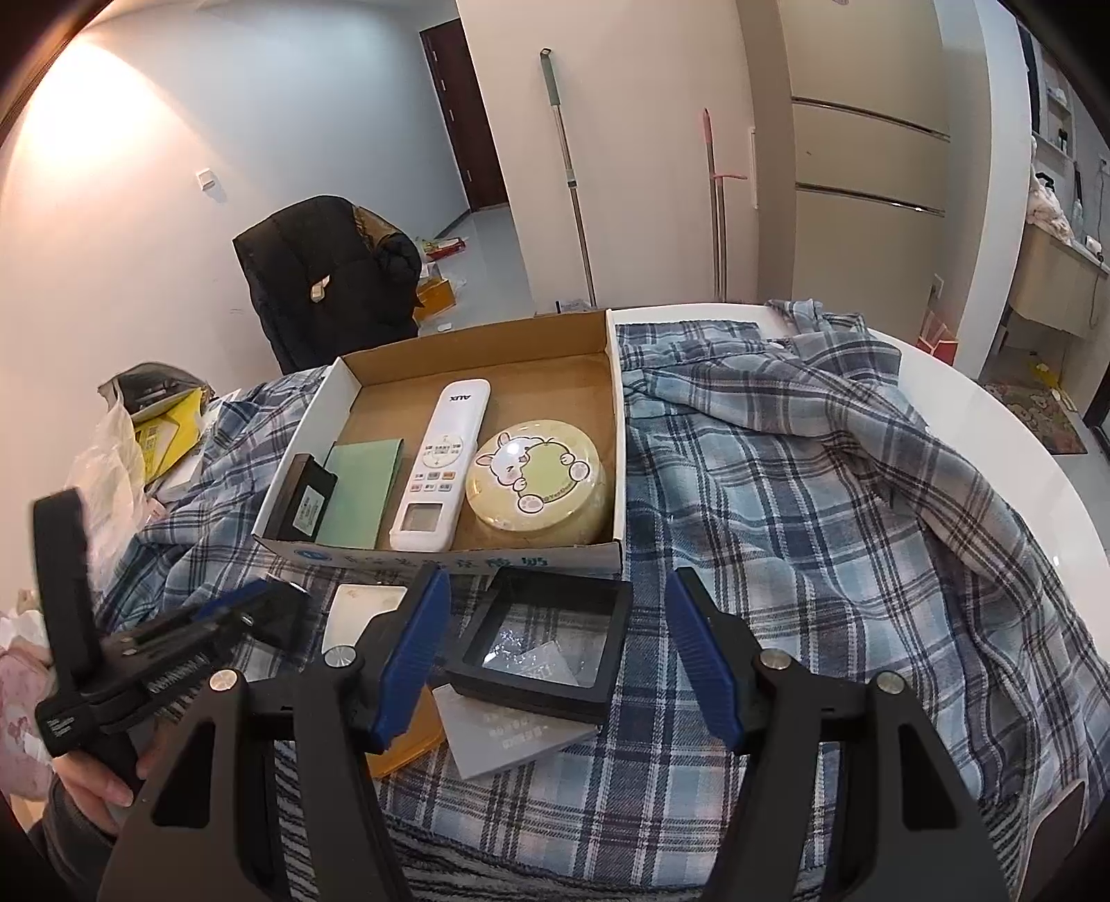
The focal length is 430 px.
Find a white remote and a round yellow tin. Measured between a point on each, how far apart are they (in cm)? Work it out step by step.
White remote: at (441, 465), depth ≈ 26.7 cm
Round yellow tin: at (538, 483), depth ≈ 20.4 cm
Gap across the image ≈ 6.5 cm
Depth gap = 26.7 − 20.4 = 6.3 cm
Straight-line distance = √(gap across the image² + depth gap²) = √(6.5² + 6.3²) = 9.1 cm
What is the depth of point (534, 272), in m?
1.654
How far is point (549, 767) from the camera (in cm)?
15.6
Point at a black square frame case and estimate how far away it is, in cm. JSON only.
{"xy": [549, 642], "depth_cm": 18.2}
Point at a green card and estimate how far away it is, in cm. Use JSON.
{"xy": [361, 486], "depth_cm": 28.2}
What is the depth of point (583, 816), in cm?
13.7
